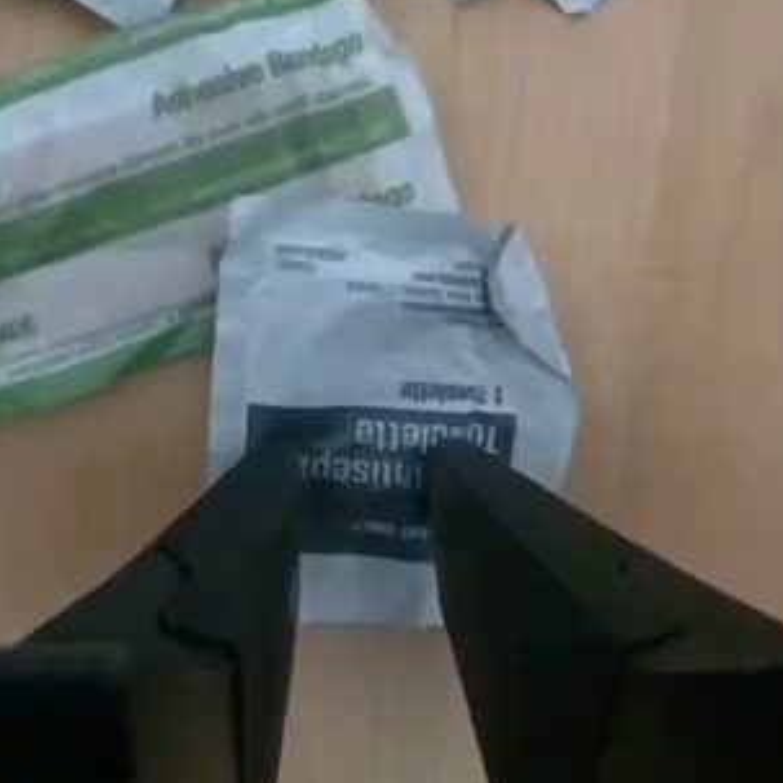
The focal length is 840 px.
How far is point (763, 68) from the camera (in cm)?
11.7
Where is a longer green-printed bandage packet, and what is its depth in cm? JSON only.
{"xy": [50, 226], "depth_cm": 10.1}
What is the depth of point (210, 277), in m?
0.105
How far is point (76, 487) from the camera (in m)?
0.105
